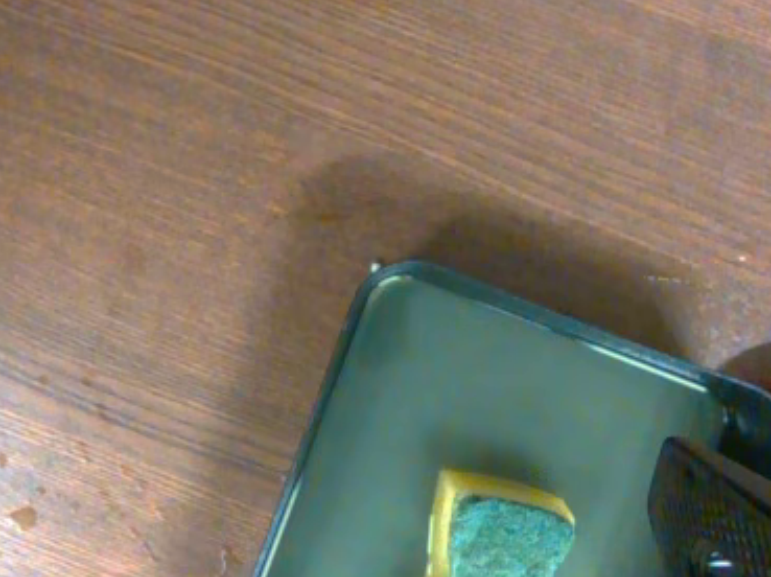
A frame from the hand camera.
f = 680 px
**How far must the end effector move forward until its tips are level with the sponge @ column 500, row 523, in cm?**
13

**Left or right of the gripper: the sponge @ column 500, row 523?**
right

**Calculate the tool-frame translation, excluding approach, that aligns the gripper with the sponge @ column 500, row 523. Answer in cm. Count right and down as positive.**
7, 16

